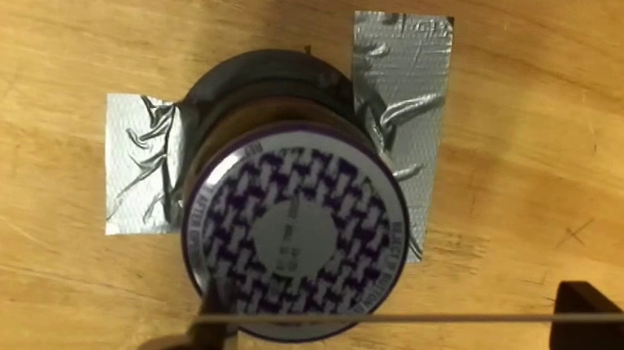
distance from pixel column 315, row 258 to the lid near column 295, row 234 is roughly 9 mm
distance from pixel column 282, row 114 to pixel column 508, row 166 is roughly 177 mm
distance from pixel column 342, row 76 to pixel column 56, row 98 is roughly 138 mm
